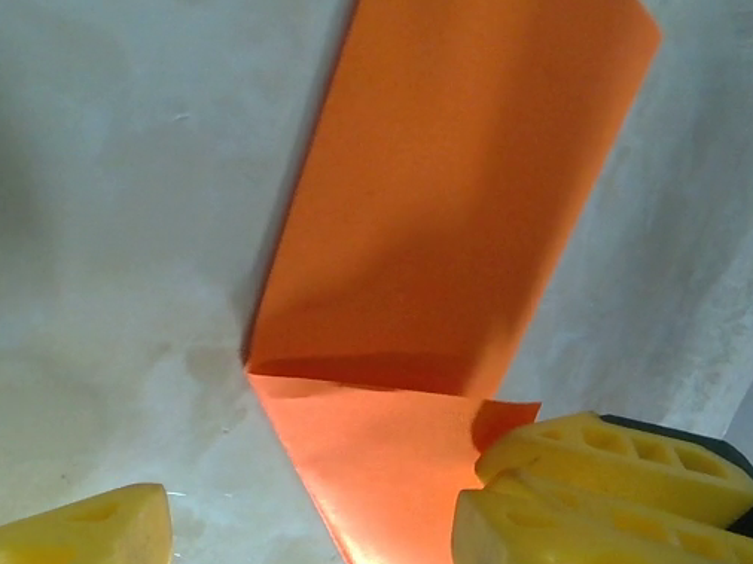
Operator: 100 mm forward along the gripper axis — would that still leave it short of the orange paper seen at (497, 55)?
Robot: no
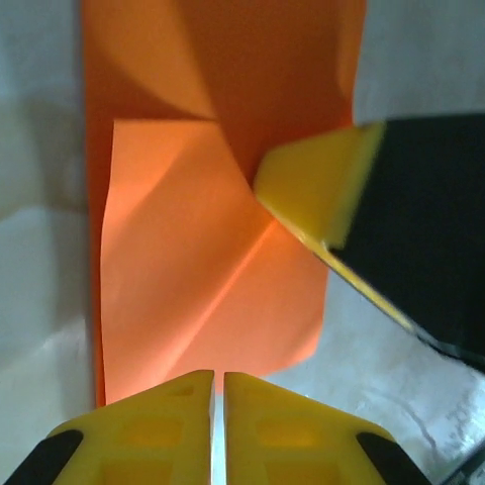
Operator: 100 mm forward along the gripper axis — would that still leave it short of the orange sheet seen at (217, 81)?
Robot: no
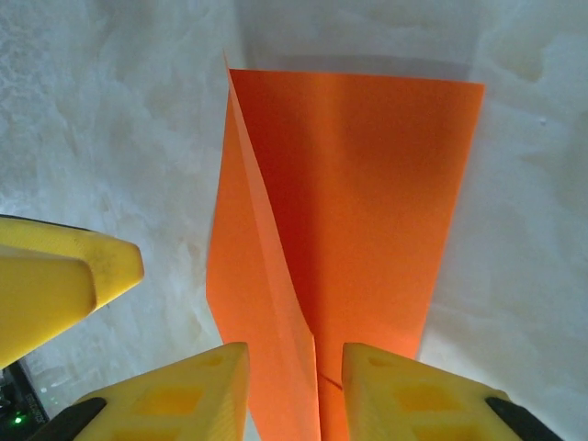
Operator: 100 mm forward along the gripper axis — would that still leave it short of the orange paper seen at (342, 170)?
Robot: no
